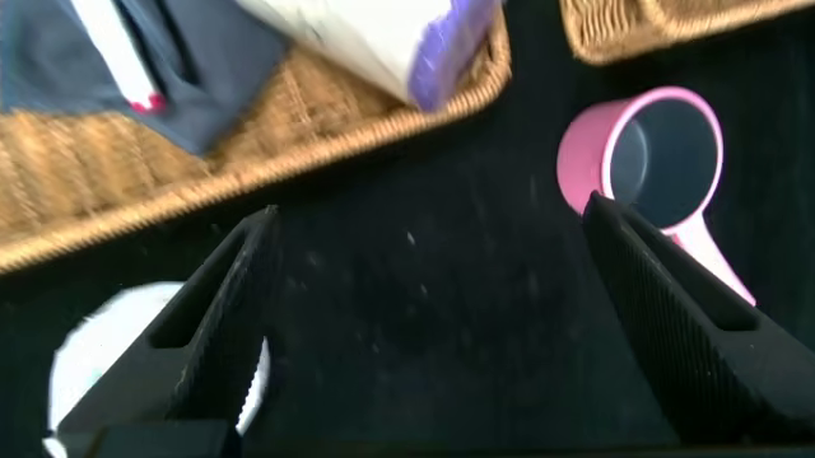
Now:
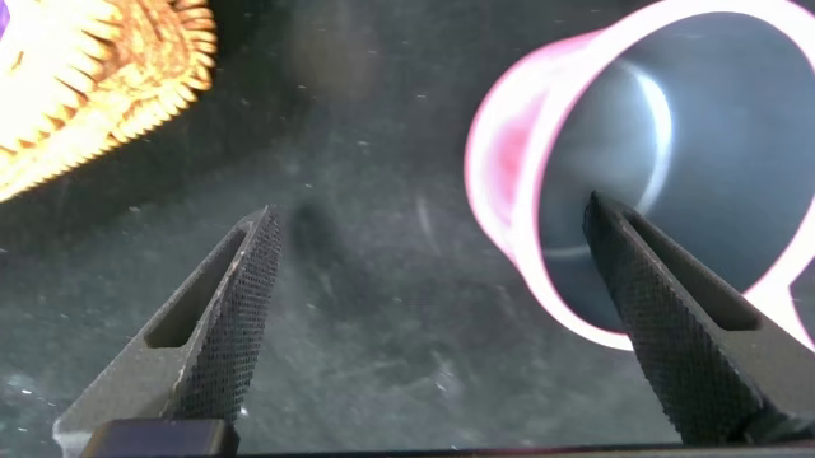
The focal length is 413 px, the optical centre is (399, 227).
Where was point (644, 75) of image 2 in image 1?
[640, 127]
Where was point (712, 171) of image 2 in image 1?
[670, 168]
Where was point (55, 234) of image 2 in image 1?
[365, 167]
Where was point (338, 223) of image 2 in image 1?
[497, 179]
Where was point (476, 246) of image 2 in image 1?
[558, 200]
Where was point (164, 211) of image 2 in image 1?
[419, 162]
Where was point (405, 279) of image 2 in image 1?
[523, 214]
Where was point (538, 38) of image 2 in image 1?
[593, 102]
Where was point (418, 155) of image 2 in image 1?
[537, 150]
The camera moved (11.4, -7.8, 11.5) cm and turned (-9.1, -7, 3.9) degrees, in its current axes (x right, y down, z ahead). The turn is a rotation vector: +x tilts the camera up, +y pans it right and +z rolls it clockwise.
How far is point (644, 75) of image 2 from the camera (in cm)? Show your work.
Match in image 1: (640, 127)
Lens distortion: small
Without the rotation = (640, 127) rotated by (9.1, 7, -3.9) degrees = (720, 21)
Shift in x = 720 - 644 = 76 px
Pixels from centre = 720 - 399 = 321 px
Depth = (focal length * move right - pixels from centre * move ahead) / shift = (413 * 11.4 - 321 * 11.5) / 76 = (4708.2 - 3691.5) / 76 = 1016.7 / 76 = 13.4 cm
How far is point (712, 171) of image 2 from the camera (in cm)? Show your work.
Match in image 1: (670, 168)
Lens distortion: small
Without the rotation = (670, 168) rotated by (9.1, 7, -3.9) degrees = (755, 66)
Shift in y = 66 - 171 = -105 px
Pixels from centre = 66 - 227 = -161 px
Depth = (focal length * move down - pixels from centre * move ahead) / shift = (413 * (-7.8) - (-161) * 11.5) / (-105) = (-3221.4 - (-1851.5)) / (-105) = -1369.9 / (-105) = 13.0 cm
